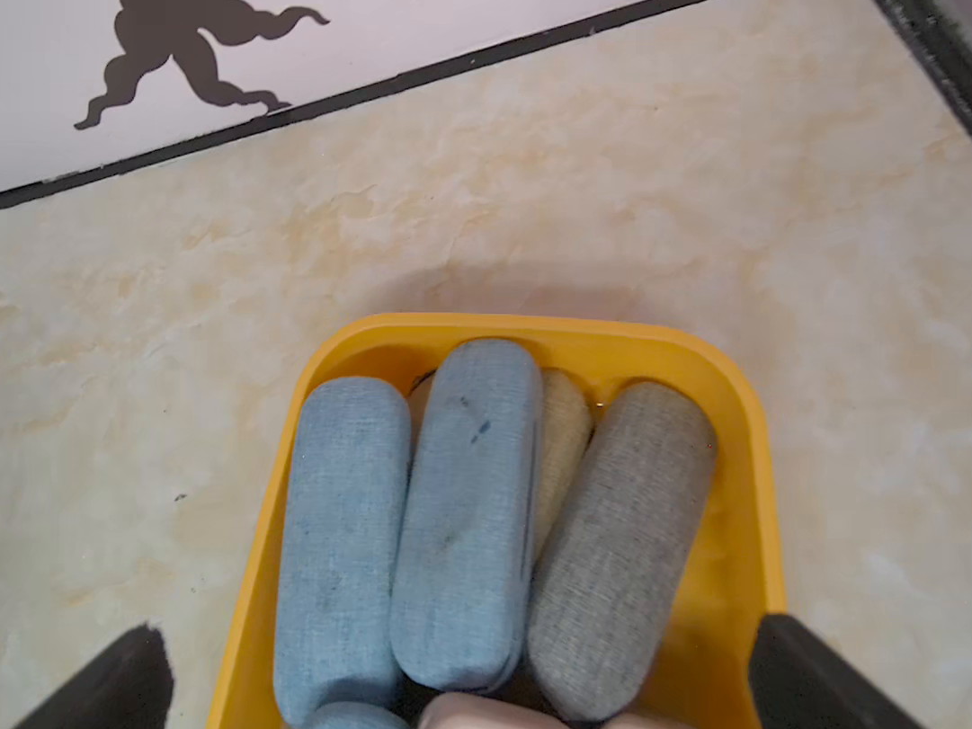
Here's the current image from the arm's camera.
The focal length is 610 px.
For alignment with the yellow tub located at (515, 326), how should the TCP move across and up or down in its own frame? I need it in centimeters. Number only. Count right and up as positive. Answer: (2.7, -6.9)
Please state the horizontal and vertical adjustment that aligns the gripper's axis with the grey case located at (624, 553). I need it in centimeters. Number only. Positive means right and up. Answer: (7.5, -13.3)
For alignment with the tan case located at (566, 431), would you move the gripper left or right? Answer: right
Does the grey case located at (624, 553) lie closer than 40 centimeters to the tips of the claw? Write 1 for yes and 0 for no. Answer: 1
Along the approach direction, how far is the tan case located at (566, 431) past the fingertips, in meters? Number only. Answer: 0.218
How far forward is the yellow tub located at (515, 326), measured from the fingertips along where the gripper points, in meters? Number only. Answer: 0.244
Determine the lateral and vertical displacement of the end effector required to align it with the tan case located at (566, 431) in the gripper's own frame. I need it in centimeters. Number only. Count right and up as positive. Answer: (5.6, -11.8)
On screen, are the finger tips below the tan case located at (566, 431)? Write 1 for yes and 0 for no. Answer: 1
